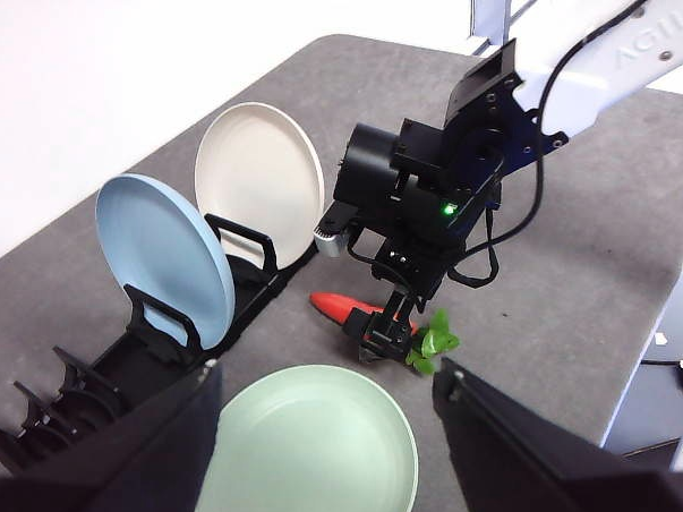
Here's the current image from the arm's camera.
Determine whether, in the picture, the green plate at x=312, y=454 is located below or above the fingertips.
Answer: The green plate at x=312, y=454 appears below the fingertips in the picture.
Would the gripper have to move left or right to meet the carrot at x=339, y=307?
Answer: Should be right.
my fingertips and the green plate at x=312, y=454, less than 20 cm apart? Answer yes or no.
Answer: no
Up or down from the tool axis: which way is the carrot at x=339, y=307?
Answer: To aim directly at the carrot at x=339, y=307, the end effector must shift, in its own frame, down.
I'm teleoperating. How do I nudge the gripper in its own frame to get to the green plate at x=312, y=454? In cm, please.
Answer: It's 1.7 cm left, 25.6 cm down and 27.6 cm forward in the gripper's frame.
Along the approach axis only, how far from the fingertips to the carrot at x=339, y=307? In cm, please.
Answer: Around 41.1 cm forward.
